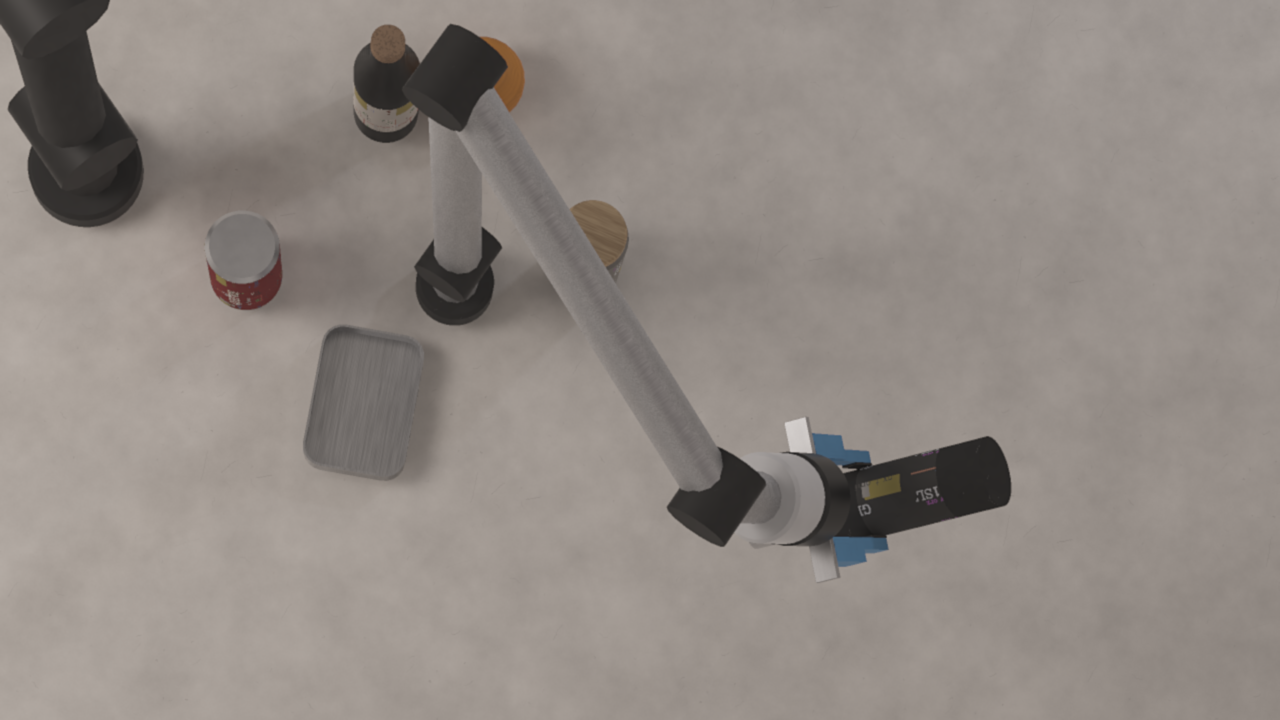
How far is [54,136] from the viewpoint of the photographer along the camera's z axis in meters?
3.026

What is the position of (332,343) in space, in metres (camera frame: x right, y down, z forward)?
(-0.280, -0.015, 3.246)

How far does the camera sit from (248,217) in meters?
3.142

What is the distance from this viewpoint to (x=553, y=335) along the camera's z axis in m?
3.267

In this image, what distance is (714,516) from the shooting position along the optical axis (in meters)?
2.727

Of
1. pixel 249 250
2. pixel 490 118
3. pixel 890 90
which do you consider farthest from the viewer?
pixel 890 90

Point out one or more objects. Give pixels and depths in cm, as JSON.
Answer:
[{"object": "bottle", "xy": [384, 86], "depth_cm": 313.3}, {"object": "can", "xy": [244, 260], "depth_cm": 313.4}]

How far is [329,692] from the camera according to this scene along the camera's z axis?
10.456ft

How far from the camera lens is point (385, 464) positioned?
3228 mm

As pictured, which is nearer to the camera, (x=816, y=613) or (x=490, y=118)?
(x=490, y=118)

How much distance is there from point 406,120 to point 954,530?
2.051 feet

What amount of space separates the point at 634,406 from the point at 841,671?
60.4cm

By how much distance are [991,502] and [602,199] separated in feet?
1.826

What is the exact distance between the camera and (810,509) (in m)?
2.819

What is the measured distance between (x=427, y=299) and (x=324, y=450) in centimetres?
16.6

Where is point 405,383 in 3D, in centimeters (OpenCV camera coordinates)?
(-21.4, 2.1, 324.4)

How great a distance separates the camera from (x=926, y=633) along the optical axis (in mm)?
3240

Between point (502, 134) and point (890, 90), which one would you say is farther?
point (890, 90)
